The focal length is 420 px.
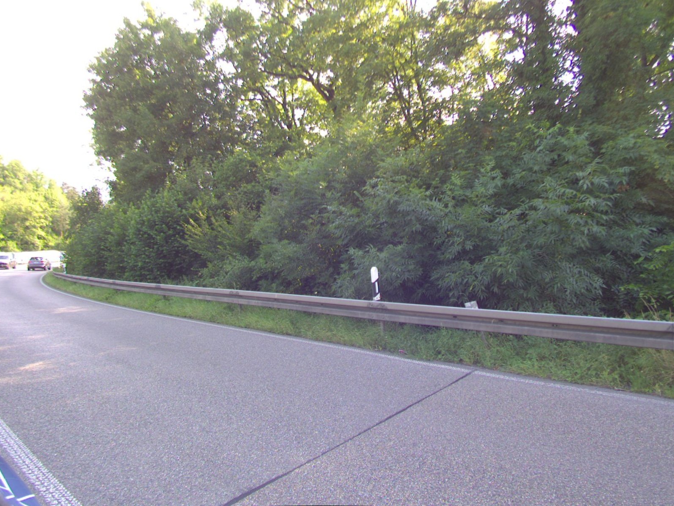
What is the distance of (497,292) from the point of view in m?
6.79

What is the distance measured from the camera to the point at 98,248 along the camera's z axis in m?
22.0

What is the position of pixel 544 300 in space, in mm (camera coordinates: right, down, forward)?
(3166, 695, 6507)

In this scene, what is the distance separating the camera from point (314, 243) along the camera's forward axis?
10514 millimetres

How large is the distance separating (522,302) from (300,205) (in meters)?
6.29

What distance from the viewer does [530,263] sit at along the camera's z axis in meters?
6.51

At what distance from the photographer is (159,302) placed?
1223cm

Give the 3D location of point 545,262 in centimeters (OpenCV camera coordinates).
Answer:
(339, 15, 696)

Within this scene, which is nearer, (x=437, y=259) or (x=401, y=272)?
(x=401, y=272)

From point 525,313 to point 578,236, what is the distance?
152 centimetres

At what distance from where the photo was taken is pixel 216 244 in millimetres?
16884

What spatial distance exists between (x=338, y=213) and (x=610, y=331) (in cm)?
624

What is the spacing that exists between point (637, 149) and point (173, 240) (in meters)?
15.1

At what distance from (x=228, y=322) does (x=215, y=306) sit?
1311 mm

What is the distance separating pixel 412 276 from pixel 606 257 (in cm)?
350

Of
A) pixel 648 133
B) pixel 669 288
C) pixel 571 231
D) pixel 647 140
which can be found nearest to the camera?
pixel 571 231

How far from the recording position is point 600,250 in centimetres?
799

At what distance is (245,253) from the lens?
1454cm

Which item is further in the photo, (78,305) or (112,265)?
(112,265)

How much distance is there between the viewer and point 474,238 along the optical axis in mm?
7379

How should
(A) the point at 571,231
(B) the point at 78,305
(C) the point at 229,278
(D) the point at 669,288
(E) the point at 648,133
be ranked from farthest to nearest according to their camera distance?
(B) the point at 78,305, (C) the point at 229,278, (E) the point at 648,133, (D) the point at 669,288, (A) the point at 571,231

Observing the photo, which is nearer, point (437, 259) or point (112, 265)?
point (437, 259)

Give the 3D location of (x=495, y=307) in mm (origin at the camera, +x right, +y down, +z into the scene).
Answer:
(2537, 848, 6821)
